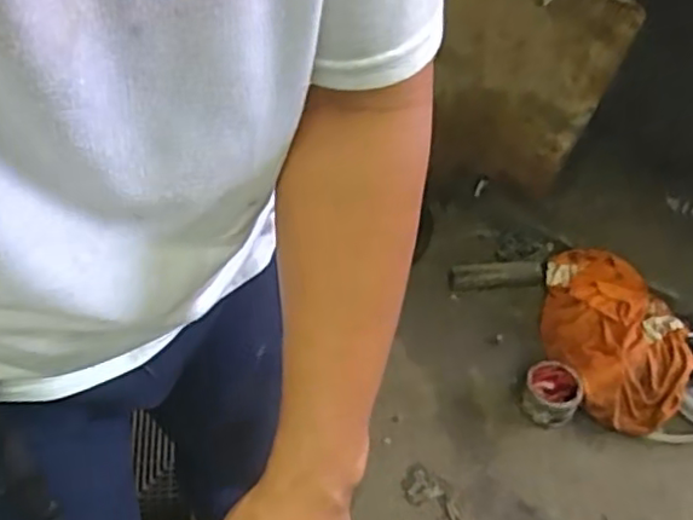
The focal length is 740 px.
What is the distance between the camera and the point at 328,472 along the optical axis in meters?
0.445

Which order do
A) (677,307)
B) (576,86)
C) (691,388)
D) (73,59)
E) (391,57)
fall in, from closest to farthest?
(73,59) < (391,57) < (576,86) < (691,388) < (677,307)

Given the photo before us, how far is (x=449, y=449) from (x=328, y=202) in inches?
45.74

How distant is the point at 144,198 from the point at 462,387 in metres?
1.260

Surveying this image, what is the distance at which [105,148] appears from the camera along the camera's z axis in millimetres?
321

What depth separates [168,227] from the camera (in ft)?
1.327

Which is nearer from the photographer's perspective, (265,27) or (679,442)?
(265,27)

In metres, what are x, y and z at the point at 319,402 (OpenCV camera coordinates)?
(-0.016, 0.083, 0.431)

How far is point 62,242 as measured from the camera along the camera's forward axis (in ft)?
1.169

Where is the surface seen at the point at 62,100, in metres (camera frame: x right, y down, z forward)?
(-0.110, -0.062, 0.279)

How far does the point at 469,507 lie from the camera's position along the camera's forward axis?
1.385 meters

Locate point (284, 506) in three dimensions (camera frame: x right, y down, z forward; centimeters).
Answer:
(-3.8, 15.0, 45.0)

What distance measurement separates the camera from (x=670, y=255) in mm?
1614

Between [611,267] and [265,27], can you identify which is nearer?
[265,27]

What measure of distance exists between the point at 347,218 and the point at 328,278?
3.8cm

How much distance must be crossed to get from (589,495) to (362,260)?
3.876 ft

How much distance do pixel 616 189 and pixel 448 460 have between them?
621mm

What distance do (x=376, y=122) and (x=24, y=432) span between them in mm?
389

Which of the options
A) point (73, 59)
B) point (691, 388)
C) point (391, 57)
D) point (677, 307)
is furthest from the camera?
point (677, 307)

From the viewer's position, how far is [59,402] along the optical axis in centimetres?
55.7

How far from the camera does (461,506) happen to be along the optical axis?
1.388 metres

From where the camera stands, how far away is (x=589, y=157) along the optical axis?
147.7 centimetres

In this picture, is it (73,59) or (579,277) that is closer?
(73,59)
